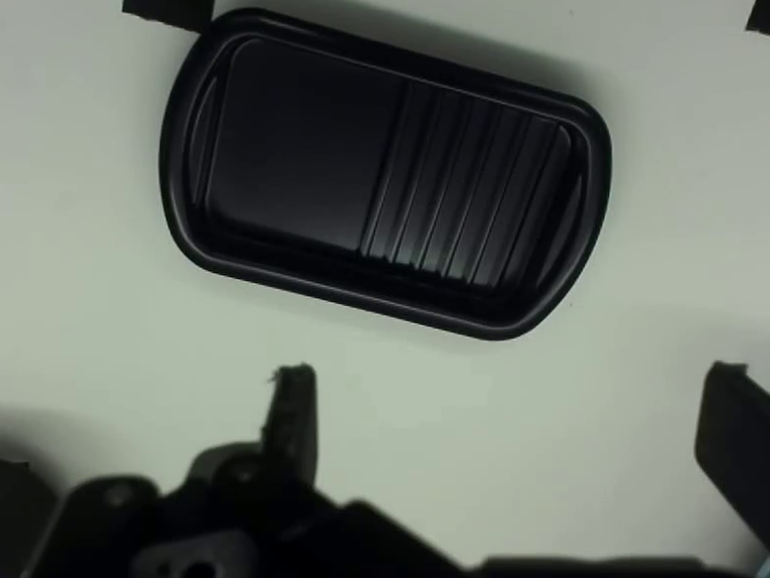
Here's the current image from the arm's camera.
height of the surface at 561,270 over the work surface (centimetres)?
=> Roughly 2.0 centimeters
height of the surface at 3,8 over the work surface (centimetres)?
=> Roughly 0.0 centimeters
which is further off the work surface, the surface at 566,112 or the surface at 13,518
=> The surface at 13,518
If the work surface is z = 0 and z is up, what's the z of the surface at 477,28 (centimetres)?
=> Roughly 0.0 centimeters
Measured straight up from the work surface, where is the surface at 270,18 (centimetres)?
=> Roughly 2.0 centimeters
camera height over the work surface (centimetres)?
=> Roughly 44.0 centimeters
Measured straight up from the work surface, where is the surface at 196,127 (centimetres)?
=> Roughly 2.1 centimeters
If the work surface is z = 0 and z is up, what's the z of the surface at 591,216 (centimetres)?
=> Roughly 2.3 centimeters
